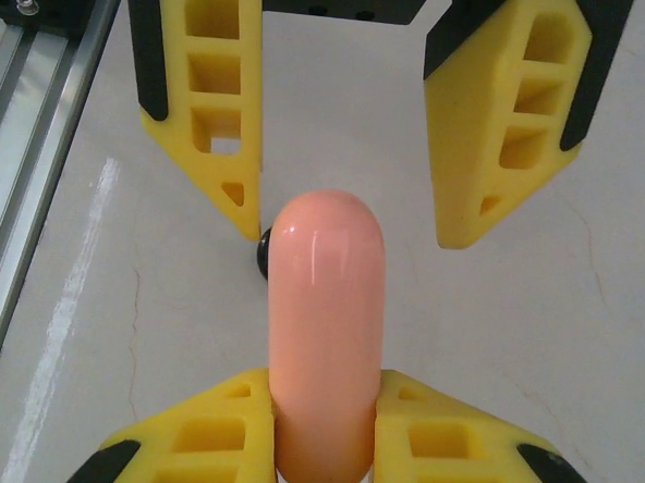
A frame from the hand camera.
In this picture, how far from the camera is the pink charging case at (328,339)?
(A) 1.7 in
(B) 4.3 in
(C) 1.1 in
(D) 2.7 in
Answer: (D)
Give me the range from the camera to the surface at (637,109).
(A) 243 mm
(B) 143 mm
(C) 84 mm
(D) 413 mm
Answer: (D)
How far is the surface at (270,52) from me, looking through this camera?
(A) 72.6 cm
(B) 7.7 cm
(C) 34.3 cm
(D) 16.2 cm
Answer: (C)
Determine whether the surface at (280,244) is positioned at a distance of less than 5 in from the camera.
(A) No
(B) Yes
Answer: (B)
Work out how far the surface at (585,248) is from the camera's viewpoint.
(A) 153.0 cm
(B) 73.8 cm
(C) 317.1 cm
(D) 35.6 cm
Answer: (D)
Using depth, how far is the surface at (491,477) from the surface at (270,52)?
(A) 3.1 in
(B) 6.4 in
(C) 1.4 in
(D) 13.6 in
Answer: (D)
